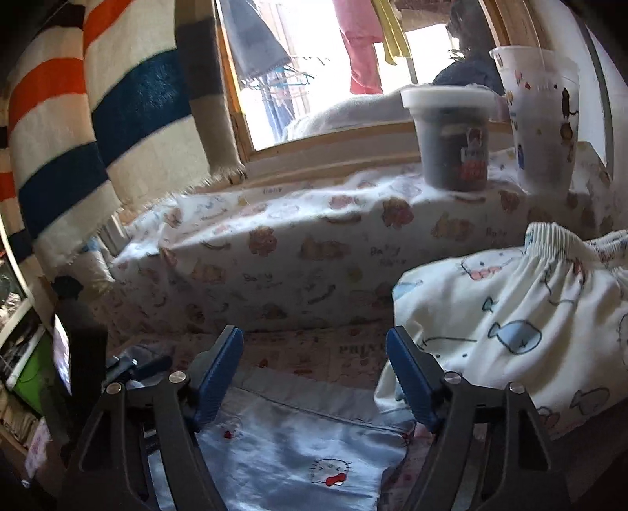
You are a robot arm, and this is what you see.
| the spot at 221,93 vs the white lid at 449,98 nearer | the spot at 221,93 |
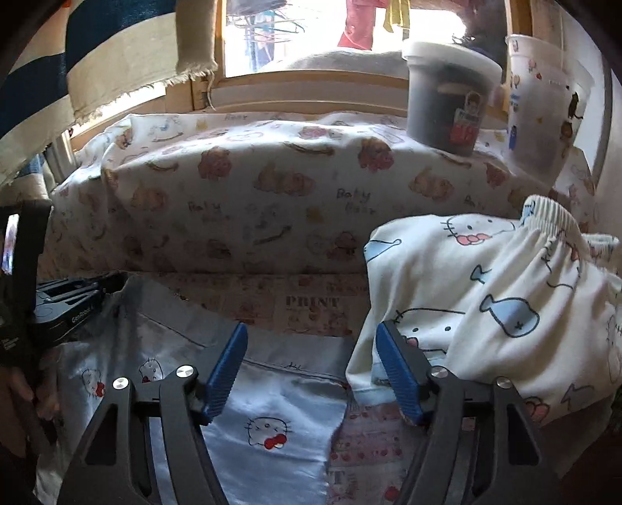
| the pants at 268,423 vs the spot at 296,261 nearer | the pants at 268,423 |
